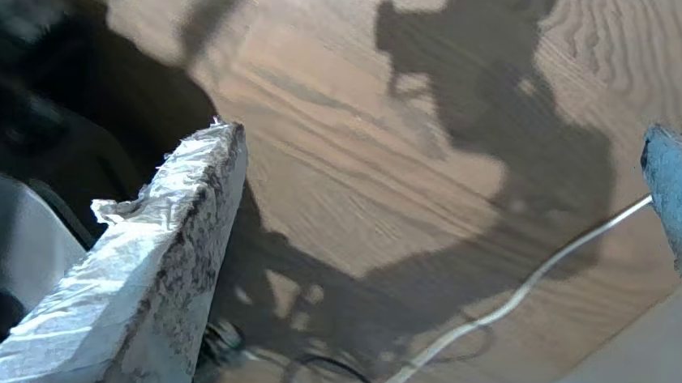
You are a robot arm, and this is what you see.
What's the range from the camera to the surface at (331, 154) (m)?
0.586

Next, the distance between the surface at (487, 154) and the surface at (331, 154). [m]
0.173

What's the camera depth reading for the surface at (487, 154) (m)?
0.563

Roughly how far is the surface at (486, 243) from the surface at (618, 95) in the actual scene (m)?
0.231

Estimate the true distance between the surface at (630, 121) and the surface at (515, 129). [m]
0.124

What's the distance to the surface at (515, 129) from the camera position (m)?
0.544

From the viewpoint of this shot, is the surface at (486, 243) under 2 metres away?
yes

